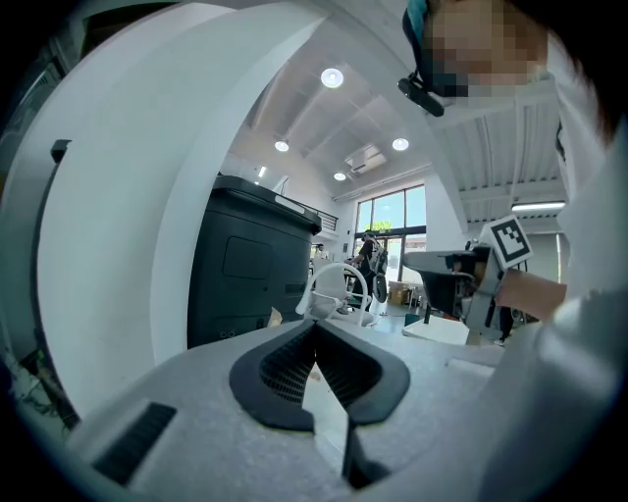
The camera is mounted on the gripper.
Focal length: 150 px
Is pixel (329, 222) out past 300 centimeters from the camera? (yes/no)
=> Yes.
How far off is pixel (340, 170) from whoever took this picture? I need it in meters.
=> The depth is 5.911 meters.
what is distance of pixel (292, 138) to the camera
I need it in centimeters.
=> Pixel (292, 138) sits about 464.9 centimeters away.
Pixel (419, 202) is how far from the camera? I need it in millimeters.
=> The camera is 4588 millimeters from pixel (419, 202).
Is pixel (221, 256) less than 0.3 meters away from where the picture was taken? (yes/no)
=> No.
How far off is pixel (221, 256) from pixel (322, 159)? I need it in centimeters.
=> Looks like 627.5 centimeters.
